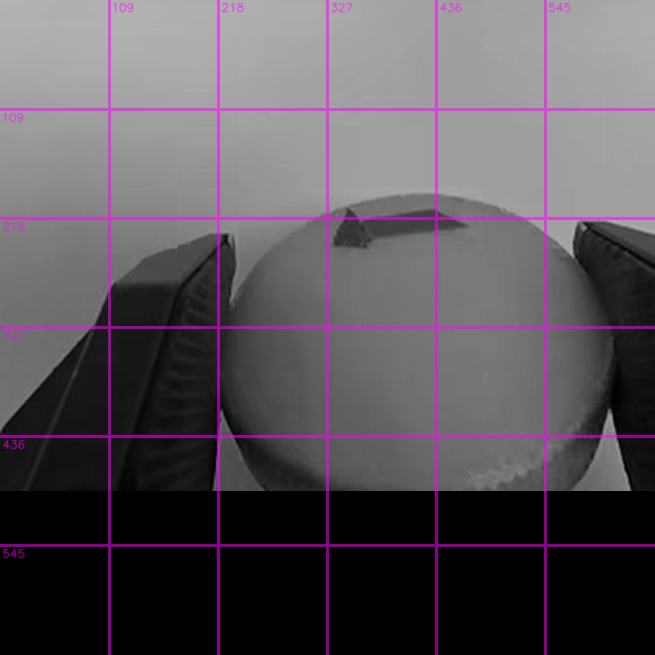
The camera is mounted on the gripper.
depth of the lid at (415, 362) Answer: around 7.7 centimeters
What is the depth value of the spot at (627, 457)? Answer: around 8.2 centimeters
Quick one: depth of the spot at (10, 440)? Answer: around 6.4 centimeters
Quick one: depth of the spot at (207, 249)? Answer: around 8.8 centimeters
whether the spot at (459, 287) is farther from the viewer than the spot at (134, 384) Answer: yes
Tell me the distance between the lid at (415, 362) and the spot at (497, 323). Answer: around 1.1 centimeters
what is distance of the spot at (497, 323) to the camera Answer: around 8.1 centimeters
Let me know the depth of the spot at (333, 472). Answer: around 7.3 centimeters
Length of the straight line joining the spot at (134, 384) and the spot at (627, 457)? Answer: around 5.3 centimeters
